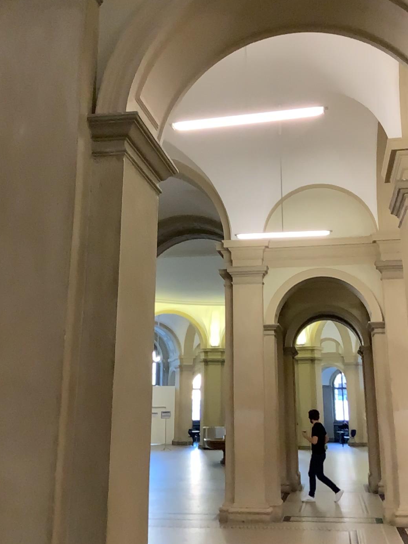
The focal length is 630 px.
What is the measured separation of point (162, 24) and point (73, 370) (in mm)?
1916

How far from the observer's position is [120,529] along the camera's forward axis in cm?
295

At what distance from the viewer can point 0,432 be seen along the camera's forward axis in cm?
287

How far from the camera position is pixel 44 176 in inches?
122

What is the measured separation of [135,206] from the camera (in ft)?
11.0

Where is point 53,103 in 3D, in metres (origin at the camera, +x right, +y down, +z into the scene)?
(-0.77, -0.86, 3.18)

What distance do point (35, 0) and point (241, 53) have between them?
1.36 m

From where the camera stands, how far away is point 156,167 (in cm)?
364

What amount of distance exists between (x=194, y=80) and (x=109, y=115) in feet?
3.04

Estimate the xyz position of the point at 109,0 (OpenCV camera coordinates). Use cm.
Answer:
(-54, -154, 349)

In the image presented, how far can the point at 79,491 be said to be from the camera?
285 centimetres

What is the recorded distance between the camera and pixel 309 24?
3.79m

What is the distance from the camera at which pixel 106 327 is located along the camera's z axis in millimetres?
3055

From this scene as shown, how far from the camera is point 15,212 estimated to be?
311cm

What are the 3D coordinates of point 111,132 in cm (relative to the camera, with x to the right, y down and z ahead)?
(-48, -73, 326)

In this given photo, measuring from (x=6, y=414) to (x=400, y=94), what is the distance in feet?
9.79
